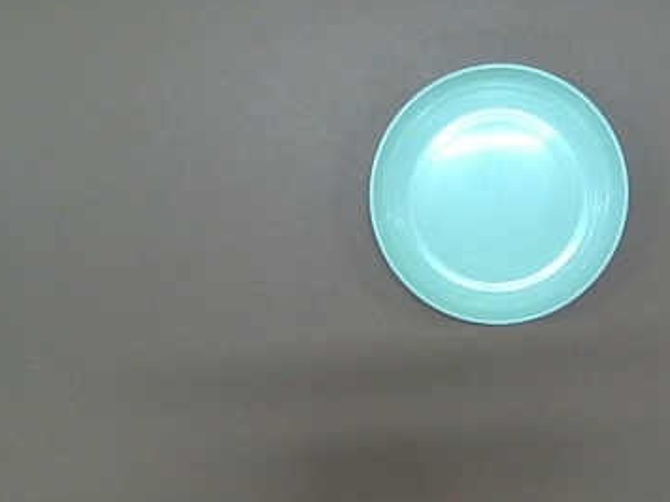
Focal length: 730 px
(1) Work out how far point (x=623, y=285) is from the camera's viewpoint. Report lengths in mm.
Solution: approx. 566 mm
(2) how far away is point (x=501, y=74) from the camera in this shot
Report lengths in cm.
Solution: approx. 54.6 cm
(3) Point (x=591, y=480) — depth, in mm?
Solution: approx. 578 mm
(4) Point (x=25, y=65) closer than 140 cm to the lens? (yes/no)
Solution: yes
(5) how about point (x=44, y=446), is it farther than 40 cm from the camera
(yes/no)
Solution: yes
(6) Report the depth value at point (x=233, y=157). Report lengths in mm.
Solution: approx. 595 mm
